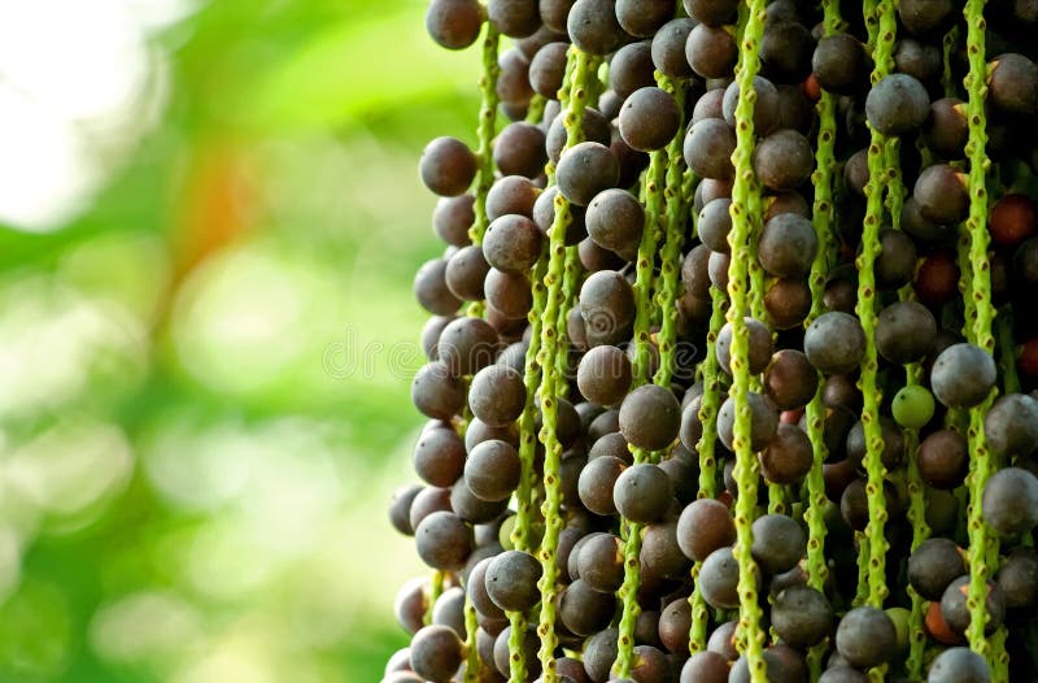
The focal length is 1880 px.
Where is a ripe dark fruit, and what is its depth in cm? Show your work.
Position in the image: (606, 307)
Endpoints: (606, 270), (606, 343)
Size in the image = 343 - 270 = 73 px
Real size ≈ 1.6 cm
Distance from the camera = focal length × real size / size in the image = 1880 × 1.6 / 73 = 41.2 cm
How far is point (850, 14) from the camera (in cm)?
42.3
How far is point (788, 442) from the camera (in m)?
0.389
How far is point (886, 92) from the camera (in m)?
0.394
